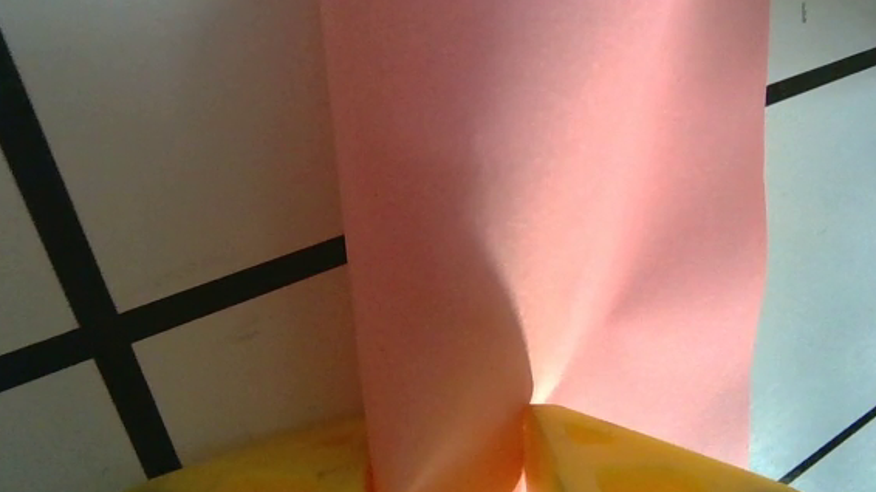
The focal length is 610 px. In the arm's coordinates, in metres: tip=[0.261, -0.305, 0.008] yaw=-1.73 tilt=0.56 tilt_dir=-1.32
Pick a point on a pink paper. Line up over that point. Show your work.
Pink paper: pixel (545, 0)
Spot straight below the gripper: (453, 432)
Gap right in the image ~ 0.013 m
Gap up in the image ~ 0.064 m
Image right, in the arm's axes = (cos(yaw), sin(yaw)) = (cos(-1.73), sin(-1.73)) = (-0.159, -0.987)
Image up, in the arm's axes = (-sin(yaw), cos(yaw)) = (0.987, -0.159)
Move = gap right * image right + gap up * image up = 0.013 * (-0.159, -0.987) + 0.064 * (0.987, -0.159) = (0.061, -0.023) m
Goal = tip + move = (0.261, -0.305) + (0.061, -0.023) = (0.322, -0.328) m
Distance to move = sqrt(0.061**2 + (-0.023)**2) = 0.065 m
Already lined up (within 0.02 m)? 0.065 >= 0.02, so no
